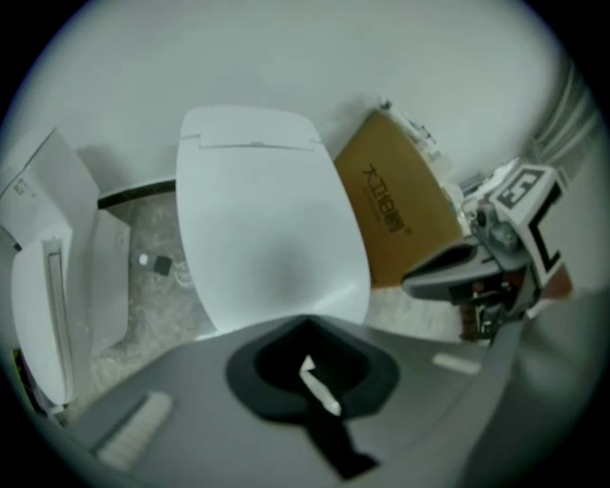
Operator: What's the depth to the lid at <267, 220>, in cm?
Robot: ~25.7 cm
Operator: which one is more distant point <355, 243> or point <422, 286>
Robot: point <355, 243>
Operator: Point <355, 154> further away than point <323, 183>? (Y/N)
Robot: Y
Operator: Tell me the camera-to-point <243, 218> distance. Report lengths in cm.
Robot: ~23.8 cm
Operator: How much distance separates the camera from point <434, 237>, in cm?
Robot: ~42.4 cm
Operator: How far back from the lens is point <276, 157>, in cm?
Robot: ~30.5 cm
